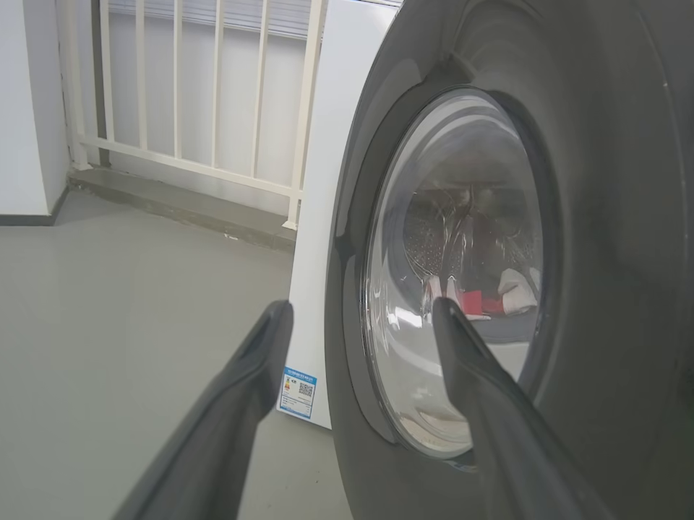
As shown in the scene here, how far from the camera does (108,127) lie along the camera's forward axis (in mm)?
1534

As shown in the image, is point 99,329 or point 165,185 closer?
point 99,329

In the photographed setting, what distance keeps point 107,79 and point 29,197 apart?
0.564 metres

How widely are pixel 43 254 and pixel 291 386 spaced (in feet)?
3.660

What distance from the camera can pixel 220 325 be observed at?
1018 mm

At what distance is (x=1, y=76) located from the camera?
1186mm

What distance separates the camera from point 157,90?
145.1 centimetres

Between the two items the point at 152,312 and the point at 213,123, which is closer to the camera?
the point at 152,312

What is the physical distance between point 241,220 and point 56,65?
936mm

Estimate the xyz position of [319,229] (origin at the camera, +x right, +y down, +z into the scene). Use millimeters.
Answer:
(-41, -46, 547)

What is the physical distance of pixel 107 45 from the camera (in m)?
1.427

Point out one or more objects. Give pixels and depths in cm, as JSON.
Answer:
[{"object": "white railing", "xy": [178, 94], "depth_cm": 142.6}]

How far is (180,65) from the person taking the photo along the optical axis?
1.395 metres

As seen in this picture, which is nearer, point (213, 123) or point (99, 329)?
point (99, 329)

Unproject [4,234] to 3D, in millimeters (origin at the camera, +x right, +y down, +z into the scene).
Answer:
(-1267, -97, 1303)

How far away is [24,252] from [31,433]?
878 millimetres

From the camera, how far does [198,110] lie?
144.5cm

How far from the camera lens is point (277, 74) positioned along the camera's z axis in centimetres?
134.4
